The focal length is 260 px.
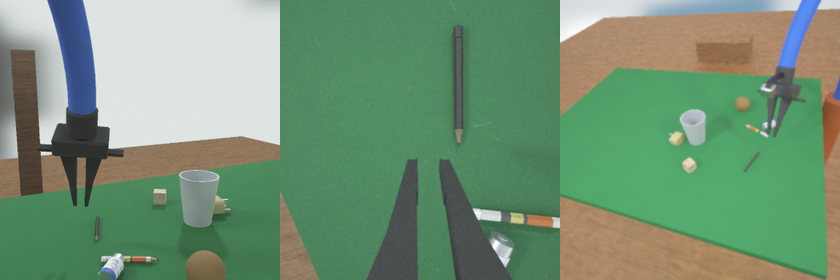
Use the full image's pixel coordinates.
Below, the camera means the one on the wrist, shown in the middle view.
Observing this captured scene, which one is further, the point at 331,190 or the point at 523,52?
the point at 331,190

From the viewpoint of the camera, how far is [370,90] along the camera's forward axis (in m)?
0.236

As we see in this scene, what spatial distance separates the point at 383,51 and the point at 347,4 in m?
0.051

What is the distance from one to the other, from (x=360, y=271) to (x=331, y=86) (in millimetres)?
185

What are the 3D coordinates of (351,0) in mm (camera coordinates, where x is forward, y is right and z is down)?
(227, -61, -124)

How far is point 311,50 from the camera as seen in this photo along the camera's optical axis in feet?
0.770

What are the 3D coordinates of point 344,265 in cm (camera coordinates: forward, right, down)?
(26.0, -7.6, 12.7)

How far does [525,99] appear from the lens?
0.749 feet

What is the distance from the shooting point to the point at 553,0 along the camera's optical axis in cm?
21.7

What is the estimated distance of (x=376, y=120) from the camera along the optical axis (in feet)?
0.785

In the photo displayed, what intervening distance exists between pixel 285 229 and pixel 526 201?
129.9 cm

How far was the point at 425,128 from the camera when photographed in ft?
0.778

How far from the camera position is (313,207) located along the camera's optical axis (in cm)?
25.4

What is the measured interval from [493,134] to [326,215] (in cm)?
18.0

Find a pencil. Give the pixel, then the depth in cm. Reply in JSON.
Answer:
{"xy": [458, 81], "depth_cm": 22.3}

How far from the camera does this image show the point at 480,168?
0.783 feet
